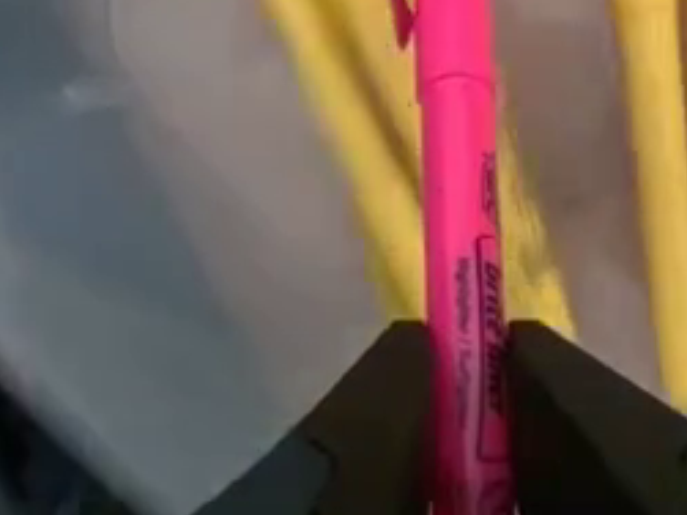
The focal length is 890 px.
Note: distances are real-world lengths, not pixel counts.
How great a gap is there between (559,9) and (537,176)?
1.30 inches

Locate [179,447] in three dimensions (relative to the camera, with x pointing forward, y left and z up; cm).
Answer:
(21.0, 3.8, -4.4)

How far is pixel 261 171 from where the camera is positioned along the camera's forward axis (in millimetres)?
189

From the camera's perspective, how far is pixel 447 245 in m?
0.102

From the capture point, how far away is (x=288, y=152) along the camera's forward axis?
186mm

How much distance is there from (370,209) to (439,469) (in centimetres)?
8.2

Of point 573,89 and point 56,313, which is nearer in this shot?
point 573,89

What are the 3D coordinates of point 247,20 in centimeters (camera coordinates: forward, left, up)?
(18.1, 1.9, 4.9)

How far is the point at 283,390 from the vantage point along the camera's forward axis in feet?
0.659

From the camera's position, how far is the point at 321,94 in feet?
0.544

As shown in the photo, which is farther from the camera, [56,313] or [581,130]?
[56,313]

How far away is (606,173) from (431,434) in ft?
0.329

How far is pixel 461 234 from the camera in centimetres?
10.2

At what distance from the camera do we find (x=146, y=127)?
19.2 cm

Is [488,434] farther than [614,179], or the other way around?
[614,179]

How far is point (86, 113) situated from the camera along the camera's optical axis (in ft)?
0.637

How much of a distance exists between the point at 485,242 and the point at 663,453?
0.038 m

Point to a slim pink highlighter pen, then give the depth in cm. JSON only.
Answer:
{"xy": [455, 234], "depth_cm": 10.2}
